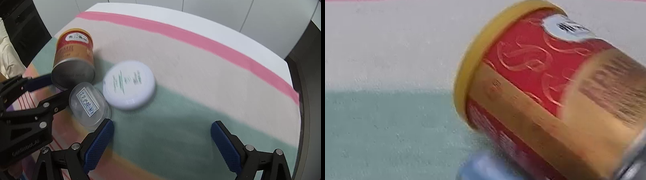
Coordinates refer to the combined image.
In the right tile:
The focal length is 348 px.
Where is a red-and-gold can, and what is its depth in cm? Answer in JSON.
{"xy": [569, 110], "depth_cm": 9.5}
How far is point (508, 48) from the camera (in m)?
0.105
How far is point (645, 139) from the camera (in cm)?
8.8
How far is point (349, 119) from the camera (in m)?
0.152
